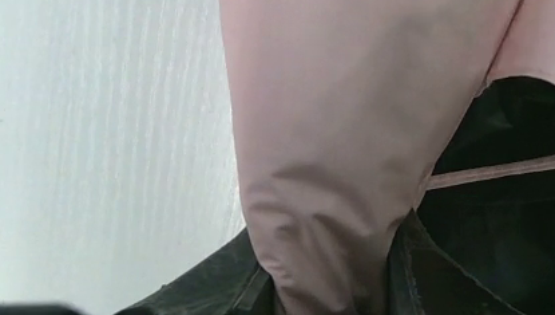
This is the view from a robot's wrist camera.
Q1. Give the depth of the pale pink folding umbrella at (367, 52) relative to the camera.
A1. 0.098 m or so.

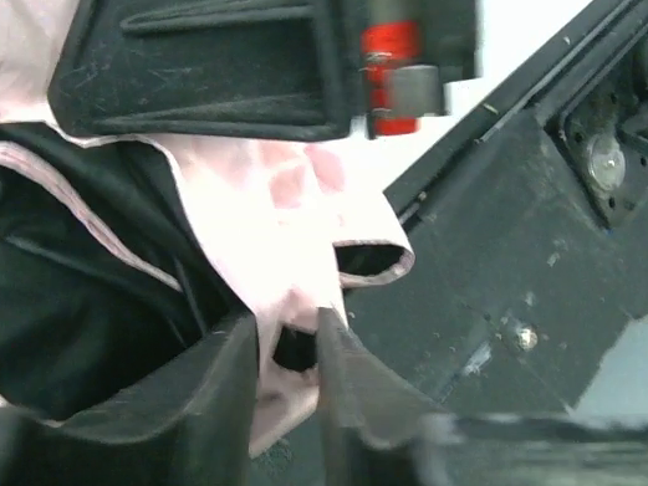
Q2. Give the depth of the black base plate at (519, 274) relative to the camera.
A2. 0.256 m or so.

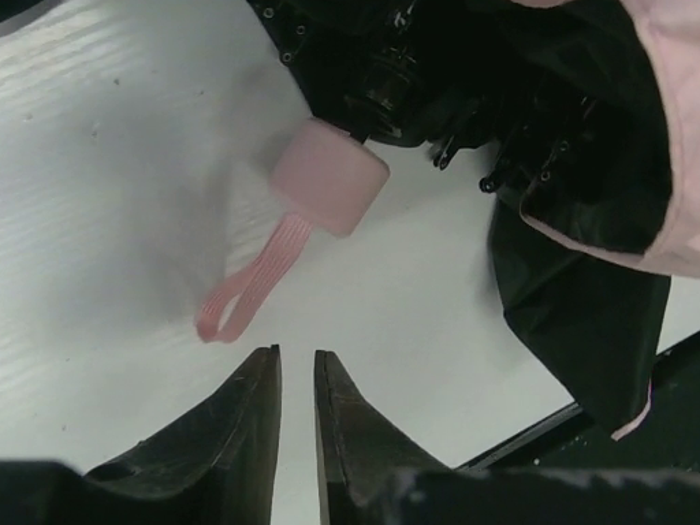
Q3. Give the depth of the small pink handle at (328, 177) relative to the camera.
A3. 0.177 m or so.

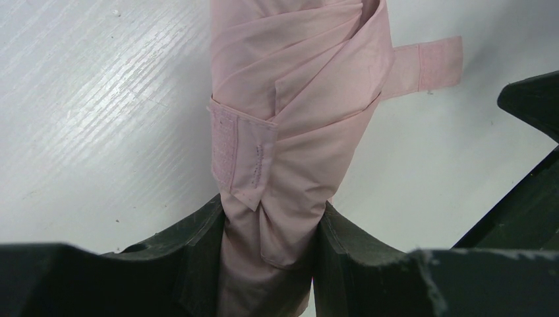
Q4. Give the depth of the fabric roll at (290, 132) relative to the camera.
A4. 0.097 m or so.

